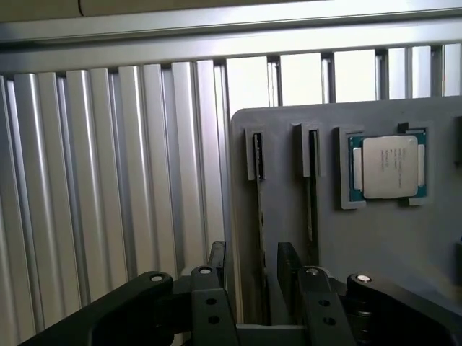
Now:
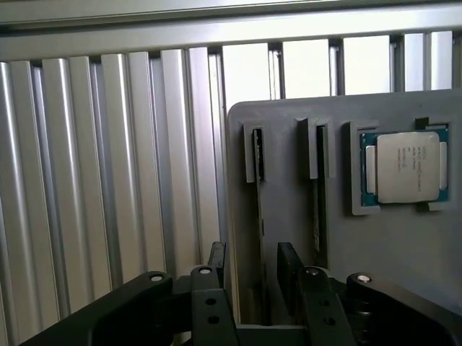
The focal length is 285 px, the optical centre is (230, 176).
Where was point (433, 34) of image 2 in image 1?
[414, 48]
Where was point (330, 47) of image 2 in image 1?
[323, 60]
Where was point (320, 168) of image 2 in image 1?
[312, 167]
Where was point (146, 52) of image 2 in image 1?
[158, 65]
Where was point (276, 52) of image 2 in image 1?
[274, 64]
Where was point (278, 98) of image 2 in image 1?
[276, 105]
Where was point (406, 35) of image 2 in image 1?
[389, 49]
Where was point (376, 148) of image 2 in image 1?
[362, 149]
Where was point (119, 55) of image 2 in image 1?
[134, 67]
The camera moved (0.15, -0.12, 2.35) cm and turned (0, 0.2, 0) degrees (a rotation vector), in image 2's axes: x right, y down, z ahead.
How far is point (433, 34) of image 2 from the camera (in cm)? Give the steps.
Same point in image 1: (414, 48)
Lens distortion: small
Corrected for the turn = (414, 48) rotated by (0, -0.2, 0) degrees = (413, 48)
Disparity in x = 413 - 433 = -20 px
Pixels from centre = 413 - 230 = 183 px
Depth = (focal length * move right - pixels from centre * move ahead) / disparity = (285 * 0.15 - 183 * 2.35) / (-20) = (42.75 - 430.05) / (-20) = -387.3 / (-20) = 19.4 cm
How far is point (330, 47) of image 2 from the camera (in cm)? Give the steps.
Same point in image 1: (323, 60)
Lens distortion: small
Corrected for the turn = (323, 60) rotated by (0, -0.2, 0) degrees = (322, 60)
Disparity in y = 60 - 47 = 13 px
Pixels from centre = 60 - 176 = -116 px
Depth = (focal length * move down - pixels from centre * move ahead) / disparity = (285 * (-0.12) - (-116) * 2.35) / 13 = (-34.2 - (-272.6)) / 13 = 238.4 / 13 = 18.3 cm
